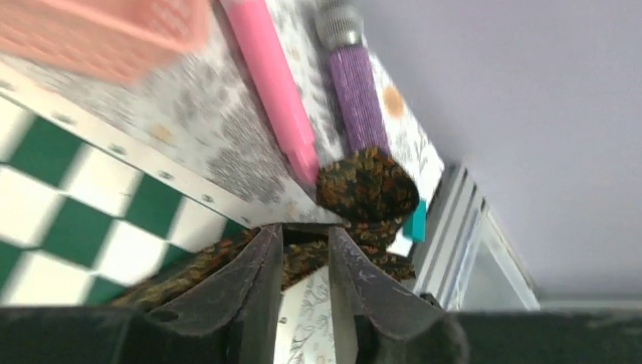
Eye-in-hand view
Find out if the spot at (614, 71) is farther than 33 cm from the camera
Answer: Yes.
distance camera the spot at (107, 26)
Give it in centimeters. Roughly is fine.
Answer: 22 cm.
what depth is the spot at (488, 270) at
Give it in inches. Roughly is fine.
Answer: 24 in.
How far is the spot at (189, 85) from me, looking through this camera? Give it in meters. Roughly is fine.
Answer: 0.34 m.
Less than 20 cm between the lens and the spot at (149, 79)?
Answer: No.
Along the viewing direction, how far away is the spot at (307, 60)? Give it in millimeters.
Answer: 440 mm.
